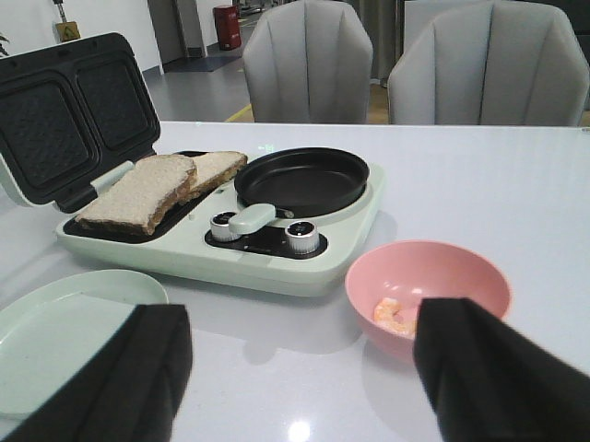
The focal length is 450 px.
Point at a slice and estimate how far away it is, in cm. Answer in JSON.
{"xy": [134, 206], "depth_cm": 51.7}
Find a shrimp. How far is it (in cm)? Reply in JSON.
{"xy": [385, 310], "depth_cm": 41.3}
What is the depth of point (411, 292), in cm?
43.1
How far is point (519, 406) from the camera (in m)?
0.070
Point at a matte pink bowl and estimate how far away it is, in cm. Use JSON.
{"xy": [408, 272], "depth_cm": 43.3}
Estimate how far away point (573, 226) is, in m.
0.539
